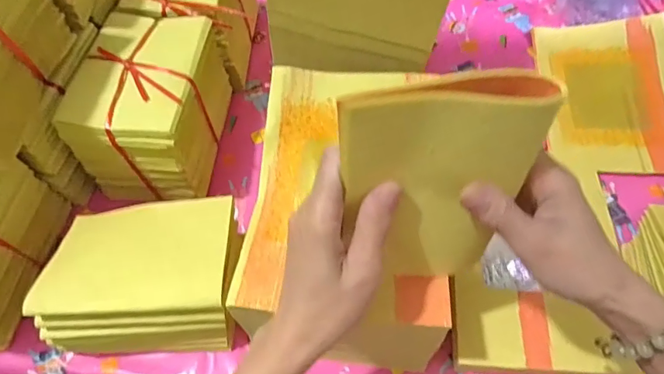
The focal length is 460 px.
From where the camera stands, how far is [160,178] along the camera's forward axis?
49.7cm

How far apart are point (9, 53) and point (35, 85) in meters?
0.041

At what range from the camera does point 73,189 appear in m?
0.520

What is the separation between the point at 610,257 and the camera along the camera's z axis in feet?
0.891

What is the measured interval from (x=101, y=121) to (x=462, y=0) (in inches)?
21.13

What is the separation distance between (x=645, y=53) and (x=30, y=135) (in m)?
0.721

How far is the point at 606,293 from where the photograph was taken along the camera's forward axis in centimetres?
27.1

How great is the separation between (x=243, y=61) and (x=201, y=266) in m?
0.321

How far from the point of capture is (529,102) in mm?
228

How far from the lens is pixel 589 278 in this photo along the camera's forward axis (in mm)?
273

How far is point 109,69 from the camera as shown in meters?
0.462

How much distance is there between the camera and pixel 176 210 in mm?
429

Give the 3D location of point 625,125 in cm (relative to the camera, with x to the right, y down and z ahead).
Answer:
(36.2, -7.6, 56.8)

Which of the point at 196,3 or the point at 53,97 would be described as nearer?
the point at 53,97

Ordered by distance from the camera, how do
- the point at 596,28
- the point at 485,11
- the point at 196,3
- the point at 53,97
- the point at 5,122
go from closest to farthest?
the point at 5,122 → the point at 53,97 → the point at 196,3 → the point at 596,28 → the point at 485,11

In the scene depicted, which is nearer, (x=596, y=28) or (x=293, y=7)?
(x=293, y=7)

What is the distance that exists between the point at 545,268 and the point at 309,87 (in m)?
0.260

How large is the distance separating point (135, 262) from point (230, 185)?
0.173 m

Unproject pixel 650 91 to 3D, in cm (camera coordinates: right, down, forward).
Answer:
(40.2, -12.0, 58.2)

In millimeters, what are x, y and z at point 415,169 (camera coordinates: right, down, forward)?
(48, -10, 263)

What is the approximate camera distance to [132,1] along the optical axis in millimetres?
532

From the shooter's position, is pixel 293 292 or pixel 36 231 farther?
pixel 36 231

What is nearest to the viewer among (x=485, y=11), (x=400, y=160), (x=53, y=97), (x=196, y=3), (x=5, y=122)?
(x=400, y=160)
